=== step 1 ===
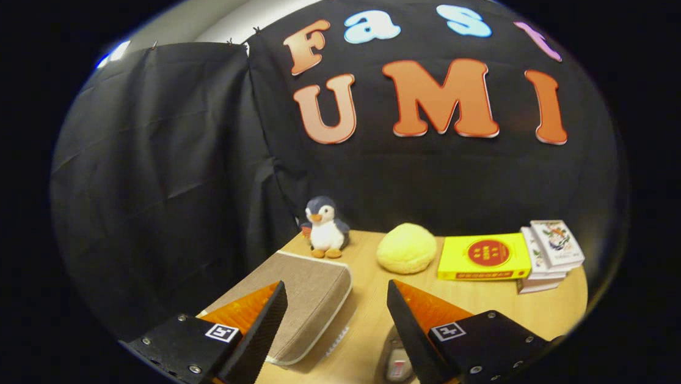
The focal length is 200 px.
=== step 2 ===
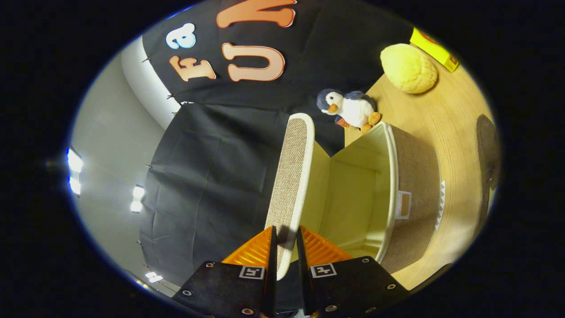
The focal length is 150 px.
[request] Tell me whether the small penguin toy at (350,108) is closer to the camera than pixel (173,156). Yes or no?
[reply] Yes.
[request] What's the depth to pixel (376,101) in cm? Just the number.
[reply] 43.1
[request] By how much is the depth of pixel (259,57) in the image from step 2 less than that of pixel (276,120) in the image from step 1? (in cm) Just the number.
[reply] 44.2
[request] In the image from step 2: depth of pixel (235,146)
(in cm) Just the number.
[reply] 96.8
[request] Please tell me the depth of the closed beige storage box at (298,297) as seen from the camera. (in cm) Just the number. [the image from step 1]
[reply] 29.5
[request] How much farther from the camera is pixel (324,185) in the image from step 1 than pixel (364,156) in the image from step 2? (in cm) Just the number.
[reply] 67.6
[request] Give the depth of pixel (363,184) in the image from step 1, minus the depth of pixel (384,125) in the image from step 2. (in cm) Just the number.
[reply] 66.5
